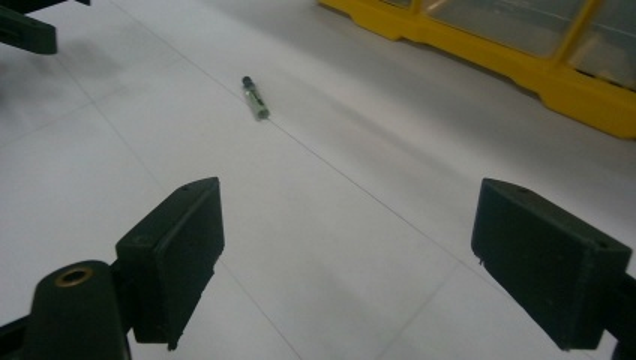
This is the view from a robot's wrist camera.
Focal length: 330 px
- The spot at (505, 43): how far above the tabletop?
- Its height is 0.028 meters.
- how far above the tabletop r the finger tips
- I'd estimate 0.079 meters.
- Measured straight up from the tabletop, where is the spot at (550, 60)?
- Its height is 0.028 meters.
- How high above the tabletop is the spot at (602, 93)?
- Its height is 0.026 meters.
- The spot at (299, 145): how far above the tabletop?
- It's 0.000 meters up.
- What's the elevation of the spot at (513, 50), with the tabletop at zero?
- Its height is 0.026 meters.
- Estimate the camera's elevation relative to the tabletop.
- The camera is at 0.173 meters.
